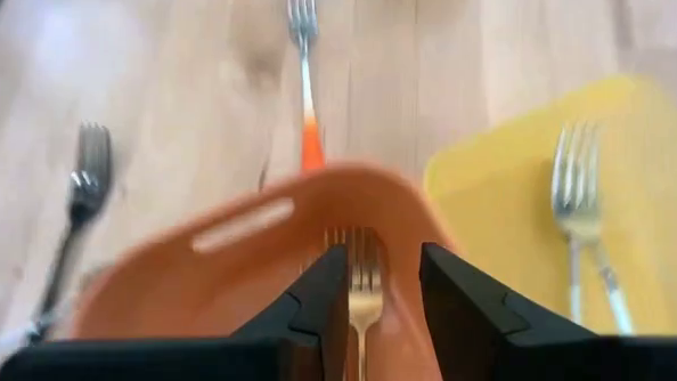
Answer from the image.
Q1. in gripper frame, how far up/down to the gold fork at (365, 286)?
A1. Down by 5.3 cm

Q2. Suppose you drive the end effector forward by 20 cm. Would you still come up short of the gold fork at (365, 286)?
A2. Nope

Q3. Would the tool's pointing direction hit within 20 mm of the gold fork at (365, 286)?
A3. Nope

